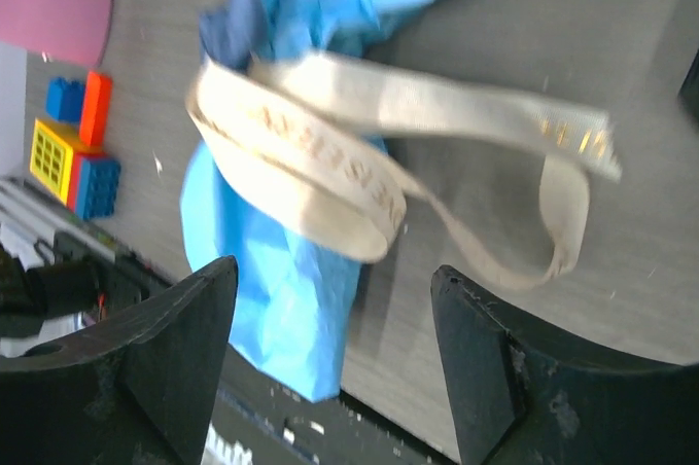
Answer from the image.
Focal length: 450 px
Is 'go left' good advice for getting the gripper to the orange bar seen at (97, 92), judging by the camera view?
yes
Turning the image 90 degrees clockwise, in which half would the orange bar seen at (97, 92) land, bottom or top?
top
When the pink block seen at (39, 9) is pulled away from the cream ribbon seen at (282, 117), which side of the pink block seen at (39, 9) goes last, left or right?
right
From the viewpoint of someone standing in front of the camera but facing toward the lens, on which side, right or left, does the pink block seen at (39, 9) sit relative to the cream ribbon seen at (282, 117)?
right
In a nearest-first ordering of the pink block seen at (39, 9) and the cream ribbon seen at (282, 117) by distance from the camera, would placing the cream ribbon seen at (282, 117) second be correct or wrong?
wrong
